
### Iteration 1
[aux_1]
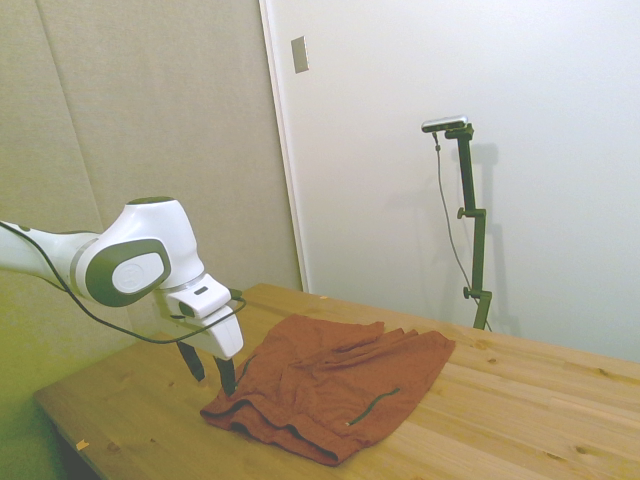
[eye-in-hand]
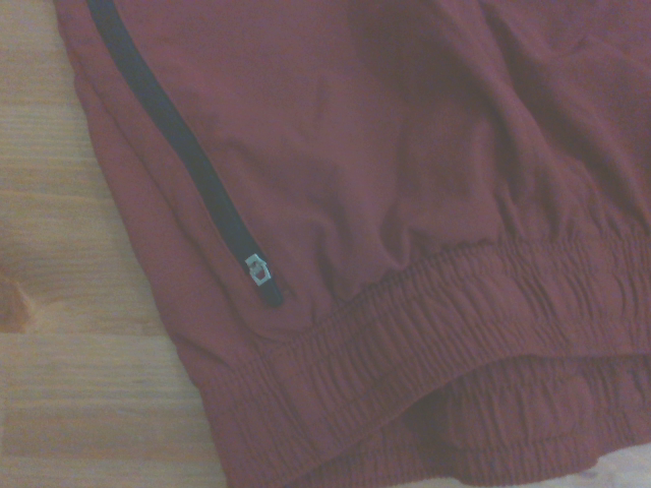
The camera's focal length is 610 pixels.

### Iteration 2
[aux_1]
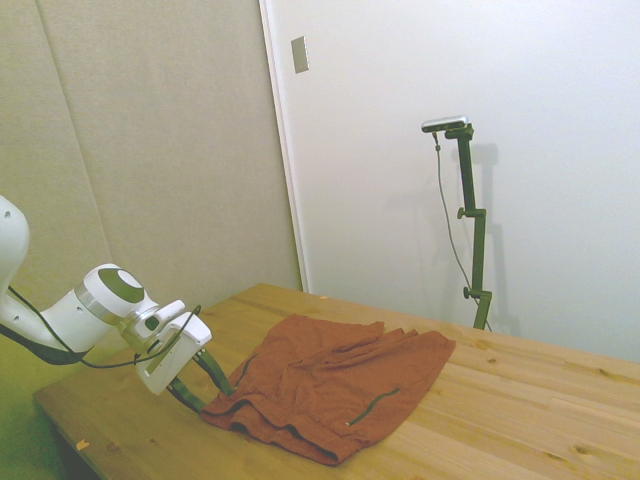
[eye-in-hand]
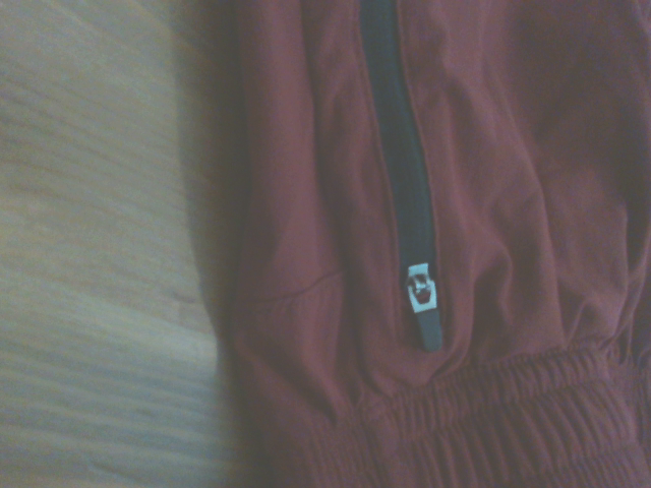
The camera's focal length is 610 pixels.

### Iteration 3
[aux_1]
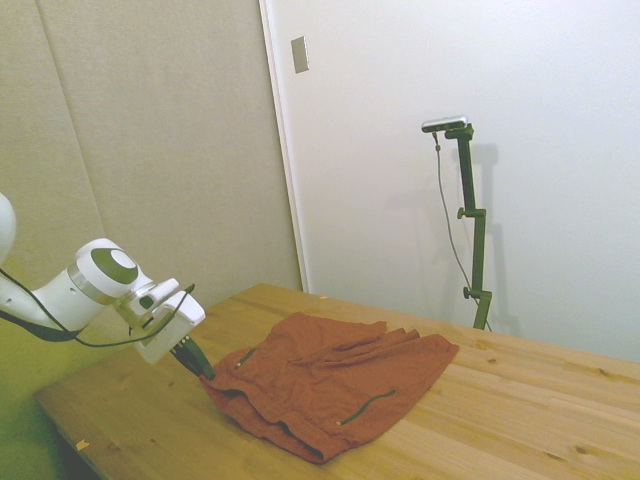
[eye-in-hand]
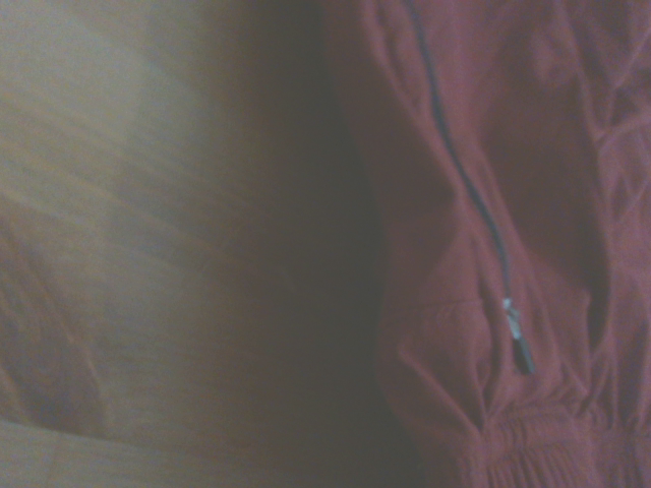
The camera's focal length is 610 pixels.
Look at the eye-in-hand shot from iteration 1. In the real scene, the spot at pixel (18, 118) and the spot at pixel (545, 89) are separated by 210 mm, point to point.
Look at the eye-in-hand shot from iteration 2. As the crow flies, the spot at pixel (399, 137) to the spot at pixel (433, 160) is 10 mm.
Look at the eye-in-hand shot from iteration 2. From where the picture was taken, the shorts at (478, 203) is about 154 mm away.
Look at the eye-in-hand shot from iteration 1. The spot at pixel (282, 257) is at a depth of 218 mm.
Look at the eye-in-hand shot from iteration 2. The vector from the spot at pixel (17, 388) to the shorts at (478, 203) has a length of 109 mm.
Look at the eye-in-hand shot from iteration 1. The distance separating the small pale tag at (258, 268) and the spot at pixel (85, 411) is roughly 87 mm.
